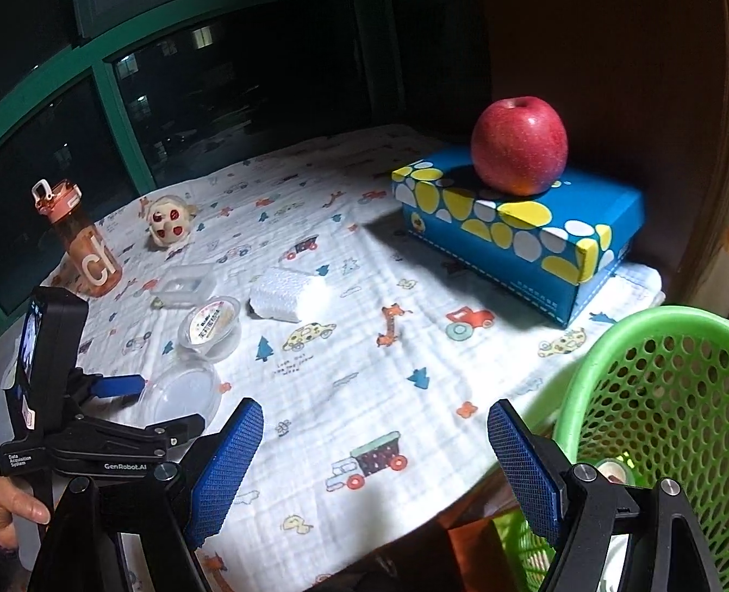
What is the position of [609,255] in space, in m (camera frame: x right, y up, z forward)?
(0.187, 0.034, 0.207)

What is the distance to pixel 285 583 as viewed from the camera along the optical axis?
142mm

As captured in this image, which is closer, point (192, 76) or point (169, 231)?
point (169, 231)

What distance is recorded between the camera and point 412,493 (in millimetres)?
178

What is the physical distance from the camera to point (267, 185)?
2.051 feet

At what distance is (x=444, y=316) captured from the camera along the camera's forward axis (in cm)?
28.5

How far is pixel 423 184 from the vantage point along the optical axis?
0.31m

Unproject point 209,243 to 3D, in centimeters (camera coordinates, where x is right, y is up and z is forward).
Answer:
(-24.8, 8.7, 49.4)

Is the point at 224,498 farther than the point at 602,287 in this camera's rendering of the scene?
No

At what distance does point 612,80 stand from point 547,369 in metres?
0.29

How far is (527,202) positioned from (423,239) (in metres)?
0.14

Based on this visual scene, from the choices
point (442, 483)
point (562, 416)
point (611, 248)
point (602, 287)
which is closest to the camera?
point (562, 416)

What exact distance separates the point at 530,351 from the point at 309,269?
0.25 m

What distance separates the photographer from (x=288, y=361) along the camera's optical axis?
0.29m

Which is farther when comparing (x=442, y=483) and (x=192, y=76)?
(x=192, y=76)

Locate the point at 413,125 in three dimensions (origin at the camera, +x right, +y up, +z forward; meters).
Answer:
(0.118, 0.426, 0.753)

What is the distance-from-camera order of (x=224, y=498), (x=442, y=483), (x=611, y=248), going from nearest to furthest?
(x=224, y=498) → (x=442, y=483) → (x=611, y=248)

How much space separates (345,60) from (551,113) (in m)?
0.66

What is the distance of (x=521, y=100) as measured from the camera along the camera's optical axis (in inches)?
8.90

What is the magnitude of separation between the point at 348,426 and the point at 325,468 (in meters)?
0.04

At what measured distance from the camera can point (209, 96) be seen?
58.8 centimetres

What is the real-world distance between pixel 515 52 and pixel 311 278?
36.1cm

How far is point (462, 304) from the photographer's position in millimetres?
290
